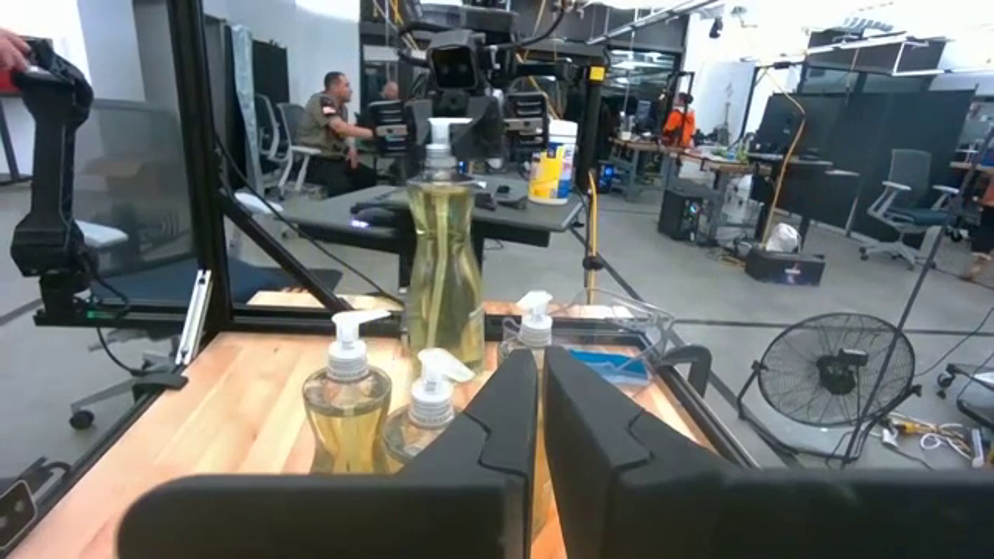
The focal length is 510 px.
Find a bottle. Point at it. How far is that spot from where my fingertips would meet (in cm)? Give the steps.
Where the fingertips would meet: pixel (541, 368), depth: about 10.9 cm
Bottle: pixel (347, 390), depth: about 35.0 cm
Forward = object depth - fingertip depth = 35.0 - 10.9 = 24.1 cm
Right of the fingertips: about -11.1 cm
Down from the fingertips: about 5.6 cm
Distance = sqrt(forward^2 + right^2 + down^2) = sqrt(24.1^2 + (-11.1)^2 + 5.6^2) = 27.1 cm
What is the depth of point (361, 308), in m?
0.93
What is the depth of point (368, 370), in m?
0.36
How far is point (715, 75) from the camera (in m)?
5.56
